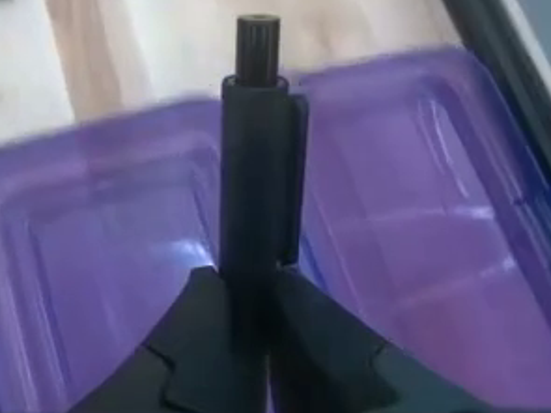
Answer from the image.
**Question:** How far is the point at (122, 292) from the point at (253, 242)?
(A) 791 mm
(B) 401 mm
(C) 203 mm
**Answer:** C

**Question:** What's the depth to the point at (253, 242)?
(A) 204 mm
(B) 99 mm
(C) 293 mm
(D) 142 mm
**Answer:** B

**Question:** Depth of the point at (428, 193) from the viewer?
(A) 1359 mm
(B) 341 mm
(C) 857 mm
(D) 540 mm
**Answer:** B

**Question:** Say the depth of the point at (154, 258).
(A) 507 mm
(B) 172 mm
(C) 295 mm
(D) 870 mm
**Answer:** C

**Question:** what is distance of the point at (223, 271) to the camera
(A) 224 mm
(B) 102 mm
(C) 492 mm
**Answer:** B

